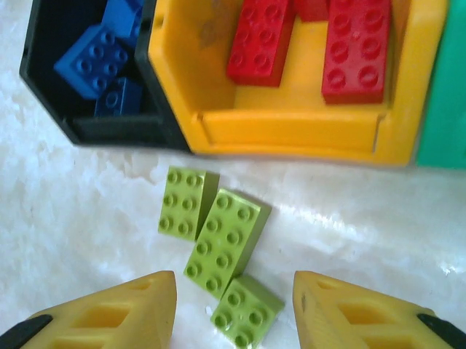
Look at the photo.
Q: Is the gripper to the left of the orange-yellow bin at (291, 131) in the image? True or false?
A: True
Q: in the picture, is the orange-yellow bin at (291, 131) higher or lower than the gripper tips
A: In the picture, the orange-yellow bin at (291, 131) appears higher than the gripper tips.
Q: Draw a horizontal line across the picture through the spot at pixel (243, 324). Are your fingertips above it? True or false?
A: True.
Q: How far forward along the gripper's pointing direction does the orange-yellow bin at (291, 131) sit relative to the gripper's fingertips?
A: 7.2 centimetres from the fingertips.
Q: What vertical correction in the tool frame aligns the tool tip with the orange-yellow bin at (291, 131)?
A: Shift 3.1 centimetres up.
